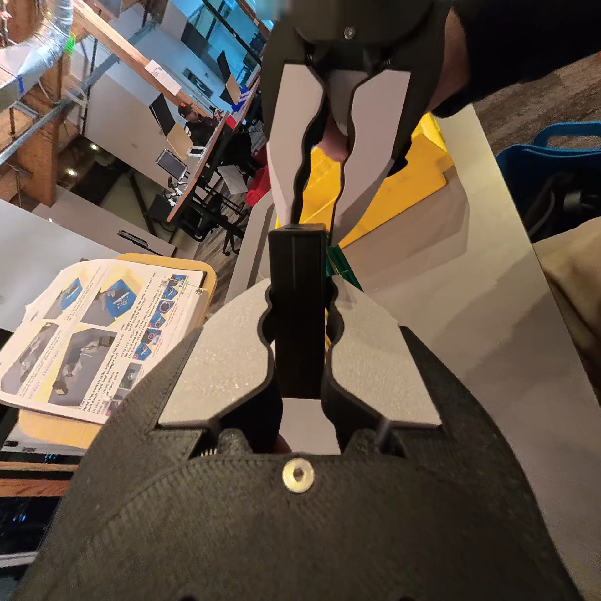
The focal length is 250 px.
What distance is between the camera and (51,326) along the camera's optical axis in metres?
0.467

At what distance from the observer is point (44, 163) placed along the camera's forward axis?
4.949m

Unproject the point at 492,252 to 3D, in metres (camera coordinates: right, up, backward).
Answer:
(0.214, 0.053, -0.281)

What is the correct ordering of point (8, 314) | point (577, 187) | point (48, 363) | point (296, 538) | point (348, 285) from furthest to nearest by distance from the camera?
point (8, 314) > point (577, 187) > point (48, 363) > point (348, 285) > point (296, 538)

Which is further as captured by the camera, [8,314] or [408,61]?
[8,314]

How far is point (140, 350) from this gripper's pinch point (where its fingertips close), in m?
0.405

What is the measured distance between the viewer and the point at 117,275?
497mm

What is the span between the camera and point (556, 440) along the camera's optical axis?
0.628 ft

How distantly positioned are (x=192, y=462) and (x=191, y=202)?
287.5cm

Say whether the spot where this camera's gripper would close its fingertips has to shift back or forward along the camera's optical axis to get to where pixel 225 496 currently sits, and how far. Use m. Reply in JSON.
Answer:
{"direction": "back", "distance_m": 0.097}

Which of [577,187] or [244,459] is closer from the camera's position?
[244,459]

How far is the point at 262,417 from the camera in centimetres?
7.2

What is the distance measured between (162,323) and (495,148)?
1484 mm

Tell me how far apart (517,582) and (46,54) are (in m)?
5.125

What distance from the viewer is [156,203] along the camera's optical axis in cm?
287.4

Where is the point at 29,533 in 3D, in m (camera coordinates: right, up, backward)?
(-4.183, -3.602, -3.898)

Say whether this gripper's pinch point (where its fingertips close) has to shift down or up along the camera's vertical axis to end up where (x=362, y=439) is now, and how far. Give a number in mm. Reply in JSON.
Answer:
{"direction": "down", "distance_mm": 42}

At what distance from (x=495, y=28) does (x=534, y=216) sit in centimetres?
73.5

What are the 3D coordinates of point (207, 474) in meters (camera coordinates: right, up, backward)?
(-0.018, -0.034, -0.049)

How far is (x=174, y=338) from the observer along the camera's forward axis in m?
0.431

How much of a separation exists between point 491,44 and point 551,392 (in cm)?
25.8

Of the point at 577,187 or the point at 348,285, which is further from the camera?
the point at 577,187

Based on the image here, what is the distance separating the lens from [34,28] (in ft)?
10.972

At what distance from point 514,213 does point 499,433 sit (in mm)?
318

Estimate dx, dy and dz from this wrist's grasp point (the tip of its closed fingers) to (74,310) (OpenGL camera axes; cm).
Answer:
(-42.4, -2.8, -32.9)

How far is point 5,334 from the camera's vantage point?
4.333ft

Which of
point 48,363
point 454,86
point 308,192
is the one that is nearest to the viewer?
point 454,86
